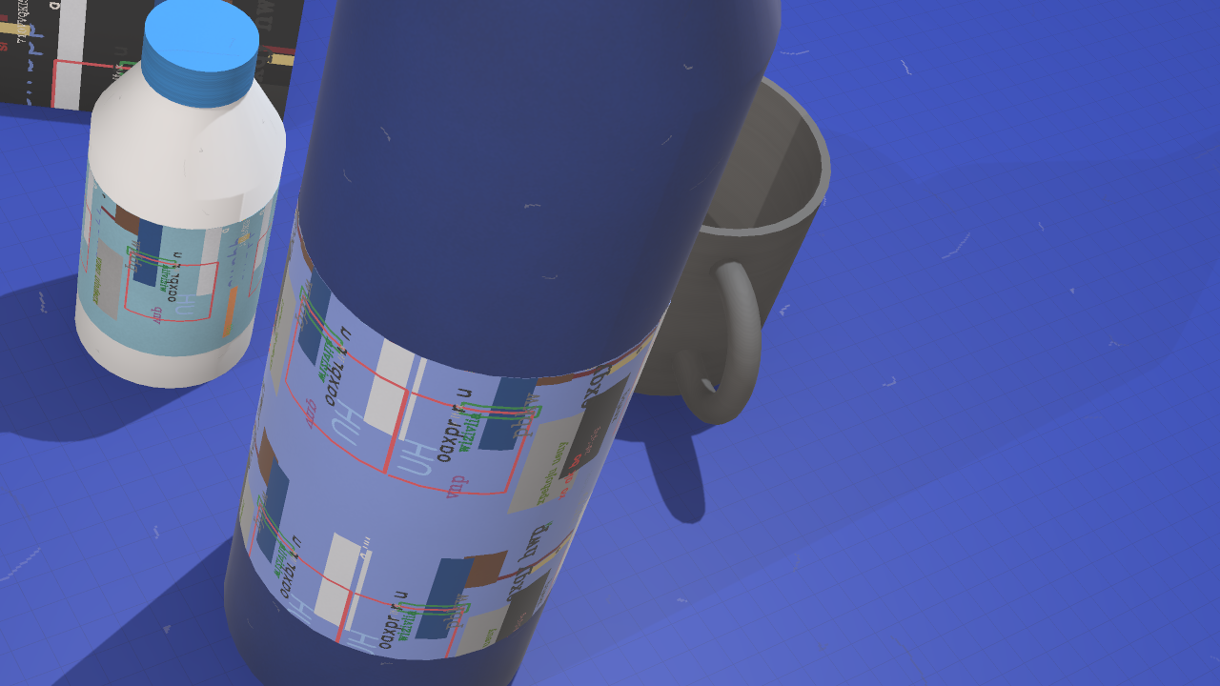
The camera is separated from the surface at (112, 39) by 25.1 inches.
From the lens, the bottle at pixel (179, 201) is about 21.1 inches away.
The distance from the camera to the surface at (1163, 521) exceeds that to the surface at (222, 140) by 5.1 inches.
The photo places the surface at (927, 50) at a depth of 31.5 inches.
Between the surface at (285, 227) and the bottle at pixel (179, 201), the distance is 4.5 inches.
